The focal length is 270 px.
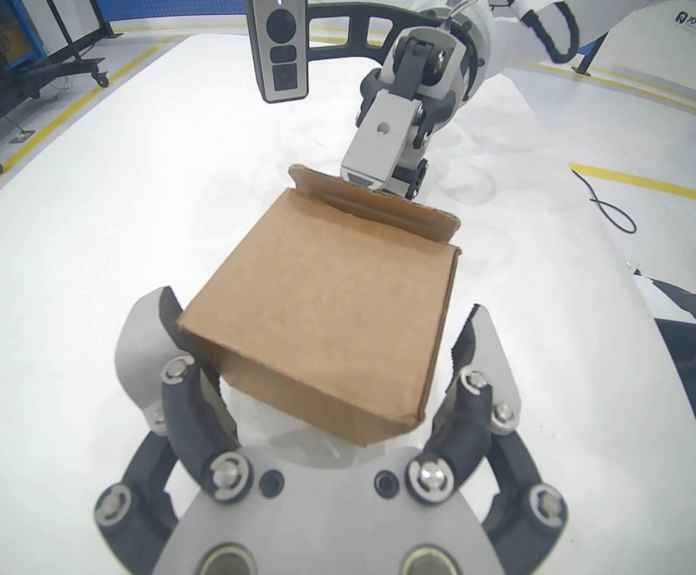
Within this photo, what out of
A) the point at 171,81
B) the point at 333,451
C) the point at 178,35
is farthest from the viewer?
the point at 178,35

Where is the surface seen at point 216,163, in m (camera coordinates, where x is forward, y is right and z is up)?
(0.259, -0.130, 0.124)

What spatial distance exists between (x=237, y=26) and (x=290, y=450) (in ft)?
11.248

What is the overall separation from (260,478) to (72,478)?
14.5cm

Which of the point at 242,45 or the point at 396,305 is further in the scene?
the point at 242,45

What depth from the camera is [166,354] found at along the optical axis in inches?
3.23

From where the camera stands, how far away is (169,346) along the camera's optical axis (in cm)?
8.3

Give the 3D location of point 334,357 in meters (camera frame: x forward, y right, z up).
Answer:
(0.085, -0.004, -0.022)

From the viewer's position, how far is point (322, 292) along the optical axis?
9.8 cm

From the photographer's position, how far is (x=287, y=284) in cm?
9.9

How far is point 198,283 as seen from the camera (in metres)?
0.184

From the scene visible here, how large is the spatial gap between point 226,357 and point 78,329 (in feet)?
0.483

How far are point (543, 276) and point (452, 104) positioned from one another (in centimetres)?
15.9

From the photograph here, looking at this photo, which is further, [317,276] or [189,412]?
[317,276]

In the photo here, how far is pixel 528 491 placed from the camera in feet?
0.206

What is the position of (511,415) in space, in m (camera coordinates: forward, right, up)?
(0.080, 0.049, -0.039)

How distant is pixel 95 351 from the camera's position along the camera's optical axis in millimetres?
150

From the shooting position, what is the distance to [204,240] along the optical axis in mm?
206

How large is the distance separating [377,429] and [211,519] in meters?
0.058

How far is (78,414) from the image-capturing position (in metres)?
0.130

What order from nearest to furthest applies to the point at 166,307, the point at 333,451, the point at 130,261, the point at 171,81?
the point at 166,307
the point at 333,451
the point at 130,261
the point at 171,81

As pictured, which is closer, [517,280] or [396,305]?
[396,305]

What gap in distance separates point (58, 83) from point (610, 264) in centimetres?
317.1
